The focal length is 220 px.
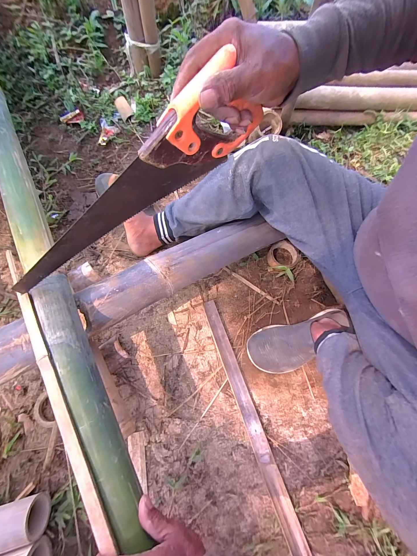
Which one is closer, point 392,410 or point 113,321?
point 392,410

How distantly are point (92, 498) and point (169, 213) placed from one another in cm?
53.6

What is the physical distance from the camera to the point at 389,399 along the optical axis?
0.836ft

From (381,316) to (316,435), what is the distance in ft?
1.118

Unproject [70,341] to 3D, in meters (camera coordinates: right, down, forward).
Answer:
(-0.224, 0.102, 0.360)

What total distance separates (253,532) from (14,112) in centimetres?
150.7

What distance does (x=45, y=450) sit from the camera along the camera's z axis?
50.0cm

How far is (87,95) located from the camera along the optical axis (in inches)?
34.48

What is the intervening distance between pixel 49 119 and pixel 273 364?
123.2 centimetres

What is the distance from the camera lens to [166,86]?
860 mm

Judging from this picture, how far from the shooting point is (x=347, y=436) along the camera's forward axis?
0.314m

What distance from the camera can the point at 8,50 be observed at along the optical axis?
2.924 ft

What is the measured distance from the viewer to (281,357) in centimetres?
51.3

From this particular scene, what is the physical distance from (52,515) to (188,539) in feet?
1.121

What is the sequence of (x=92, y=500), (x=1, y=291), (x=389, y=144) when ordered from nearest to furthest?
(x=92, y=500)
(x=1, y=291)
(x=389, y=144)

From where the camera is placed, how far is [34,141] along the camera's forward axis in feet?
2.759

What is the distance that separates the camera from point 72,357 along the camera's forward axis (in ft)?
1.150

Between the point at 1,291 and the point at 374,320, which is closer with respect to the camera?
the point at 374,320

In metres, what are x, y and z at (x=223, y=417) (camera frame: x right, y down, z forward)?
(0.034, 0.316, 0.508)

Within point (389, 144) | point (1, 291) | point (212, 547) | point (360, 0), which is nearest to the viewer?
point (360, 0)

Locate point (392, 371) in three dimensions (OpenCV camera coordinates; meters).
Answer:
(0.231, 0.117, 0.280)

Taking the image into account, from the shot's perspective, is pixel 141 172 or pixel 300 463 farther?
pixel 300 463

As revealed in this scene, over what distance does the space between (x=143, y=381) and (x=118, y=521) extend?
0.261 metres
